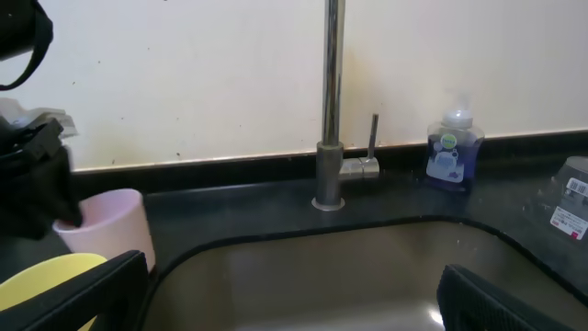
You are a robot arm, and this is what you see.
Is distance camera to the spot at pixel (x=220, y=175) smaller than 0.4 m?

no

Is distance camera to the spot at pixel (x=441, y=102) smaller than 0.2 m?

no

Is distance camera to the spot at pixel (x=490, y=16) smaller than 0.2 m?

no

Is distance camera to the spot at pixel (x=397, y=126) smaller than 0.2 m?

no

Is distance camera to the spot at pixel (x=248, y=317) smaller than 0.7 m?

yes

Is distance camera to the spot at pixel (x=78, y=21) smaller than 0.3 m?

no

